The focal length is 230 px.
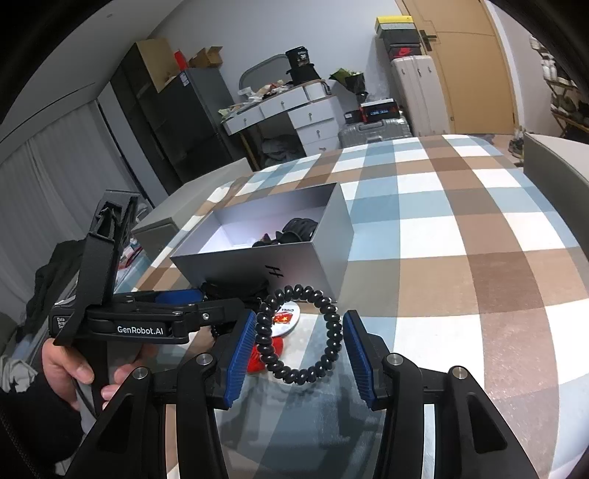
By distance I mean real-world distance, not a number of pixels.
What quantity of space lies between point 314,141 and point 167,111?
1582 millimetres

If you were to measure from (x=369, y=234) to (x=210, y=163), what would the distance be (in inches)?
87.11

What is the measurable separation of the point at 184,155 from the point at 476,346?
102.92 inches

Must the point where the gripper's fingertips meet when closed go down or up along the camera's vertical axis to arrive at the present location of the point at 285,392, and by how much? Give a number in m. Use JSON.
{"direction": "down", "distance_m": 0.057}

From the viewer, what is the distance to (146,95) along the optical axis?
5.167 ft

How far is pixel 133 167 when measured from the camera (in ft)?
7.70

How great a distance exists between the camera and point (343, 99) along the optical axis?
1598 mm

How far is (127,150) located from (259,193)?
3.10 metres

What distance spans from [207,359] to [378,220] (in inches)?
8.97

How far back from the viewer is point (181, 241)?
450mm

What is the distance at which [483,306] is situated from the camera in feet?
0.40

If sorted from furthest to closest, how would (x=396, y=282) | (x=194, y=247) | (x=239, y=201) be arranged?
(x=239, y=201)
(x=194, y=247)
(x=396, y=282)

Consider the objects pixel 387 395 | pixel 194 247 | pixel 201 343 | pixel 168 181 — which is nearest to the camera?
pixel 387 395

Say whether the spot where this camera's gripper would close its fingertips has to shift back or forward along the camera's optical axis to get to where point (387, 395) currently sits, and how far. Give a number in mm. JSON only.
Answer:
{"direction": "back", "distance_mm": 69}

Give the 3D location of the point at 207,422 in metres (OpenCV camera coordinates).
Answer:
(-0.026, 0.046, 0.046)

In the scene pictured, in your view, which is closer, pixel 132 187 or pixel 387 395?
pixel 387 395

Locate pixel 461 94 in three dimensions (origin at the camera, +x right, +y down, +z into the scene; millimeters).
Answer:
(1392, -1405, 1207)

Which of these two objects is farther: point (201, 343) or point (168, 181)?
point (168, 181)

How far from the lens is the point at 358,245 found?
0.742 feet

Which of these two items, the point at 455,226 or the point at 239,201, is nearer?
the point at 455,226

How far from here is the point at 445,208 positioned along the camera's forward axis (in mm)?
216

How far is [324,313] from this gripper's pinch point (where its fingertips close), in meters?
0.01

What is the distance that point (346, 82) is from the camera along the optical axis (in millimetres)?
1369

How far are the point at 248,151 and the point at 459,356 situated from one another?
2252mm

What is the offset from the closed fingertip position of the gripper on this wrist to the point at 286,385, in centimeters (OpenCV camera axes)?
(-1.1, 5.4, 1.1)

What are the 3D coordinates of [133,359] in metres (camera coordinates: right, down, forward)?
(-0.139, 0.085, 0.135)

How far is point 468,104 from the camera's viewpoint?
4.081 feet
